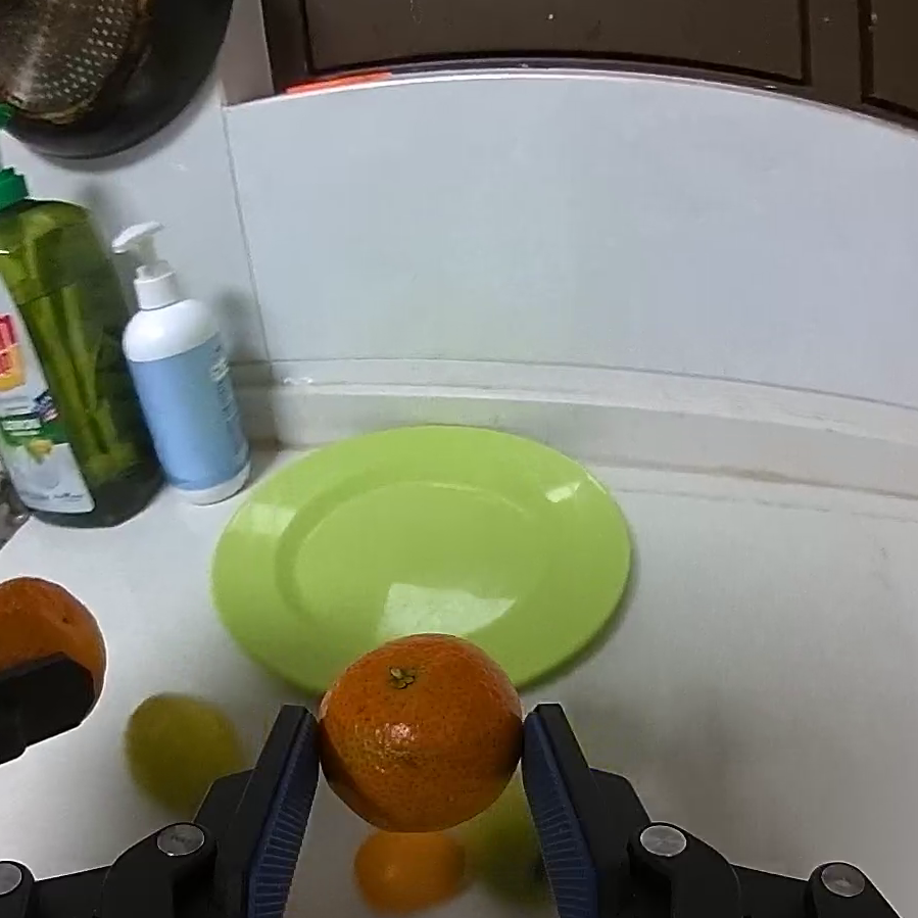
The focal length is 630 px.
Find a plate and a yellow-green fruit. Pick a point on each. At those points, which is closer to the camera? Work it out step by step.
Plate: at (424, 553), depth ≈ 34.6 cm
Yellow-green fruit: at (183, 750), depth ≈ 21.7 cm
Comparison: 21.7 < 34.6
Closer to the camera: yellow-green fruit
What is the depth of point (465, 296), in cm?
37.3
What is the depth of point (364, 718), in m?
0.11
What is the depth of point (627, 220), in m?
0.32
